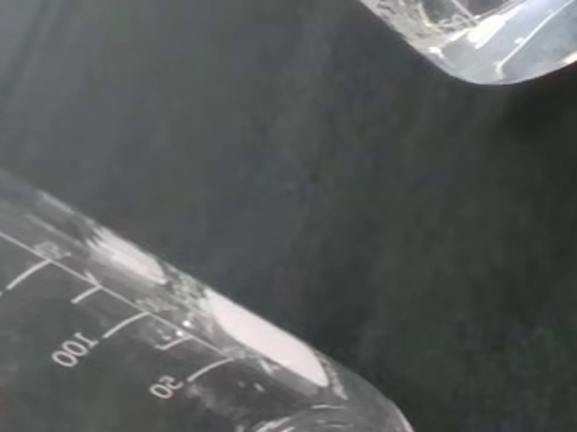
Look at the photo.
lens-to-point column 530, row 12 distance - 0.17 metres.
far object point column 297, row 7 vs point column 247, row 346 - Point column 297, row 7.
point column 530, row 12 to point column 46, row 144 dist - 0.23 metres.
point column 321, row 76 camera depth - 0.24 metres.
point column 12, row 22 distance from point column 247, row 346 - 0.39 metres.
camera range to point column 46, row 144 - 0.36 metres.
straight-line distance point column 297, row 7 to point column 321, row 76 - 0.04 metres.
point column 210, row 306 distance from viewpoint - 0.14 metres.
